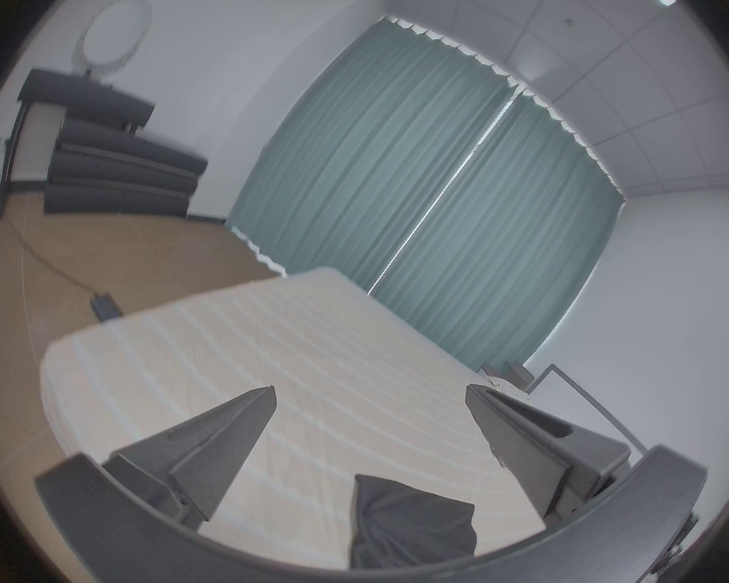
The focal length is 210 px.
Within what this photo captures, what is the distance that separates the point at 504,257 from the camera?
1.544 meters

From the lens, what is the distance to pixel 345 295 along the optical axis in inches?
45.46

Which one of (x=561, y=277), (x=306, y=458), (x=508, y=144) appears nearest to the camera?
(x=306, y=458)

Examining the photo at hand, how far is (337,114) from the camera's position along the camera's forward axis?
148.9cm

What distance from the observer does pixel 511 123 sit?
127.3 centimetres

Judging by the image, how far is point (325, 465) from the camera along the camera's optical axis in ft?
1.006

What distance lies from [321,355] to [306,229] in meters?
1.439

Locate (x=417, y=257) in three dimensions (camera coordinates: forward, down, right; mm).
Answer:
(1665, -276, 428)

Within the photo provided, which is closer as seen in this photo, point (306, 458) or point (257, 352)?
point (306, 458)

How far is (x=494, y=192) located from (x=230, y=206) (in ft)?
8.033

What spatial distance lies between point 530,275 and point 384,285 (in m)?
1.315

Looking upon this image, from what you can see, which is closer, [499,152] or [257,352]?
[257,352]

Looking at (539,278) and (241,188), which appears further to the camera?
(241,188)

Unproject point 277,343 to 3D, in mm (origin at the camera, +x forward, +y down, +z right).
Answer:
(506, 133, -223)

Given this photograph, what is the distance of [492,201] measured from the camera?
146.9cm

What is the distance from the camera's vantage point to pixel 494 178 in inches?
56.09

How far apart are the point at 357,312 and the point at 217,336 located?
2.346ft

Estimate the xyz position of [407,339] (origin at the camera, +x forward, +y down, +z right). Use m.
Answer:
(1.181, 0.279, 0.250)

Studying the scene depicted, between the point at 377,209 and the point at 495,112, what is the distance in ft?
4.668

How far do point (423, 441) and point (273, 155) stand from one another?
228.2 cm

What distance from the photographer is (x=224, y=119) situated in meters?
1.159

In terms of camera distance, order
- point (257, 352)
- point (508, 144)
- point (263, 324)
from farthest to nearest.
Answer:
point (508, 144) → point (263, 324) → point (257, 352)

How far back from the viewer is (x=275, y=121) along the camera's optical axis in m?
1.517
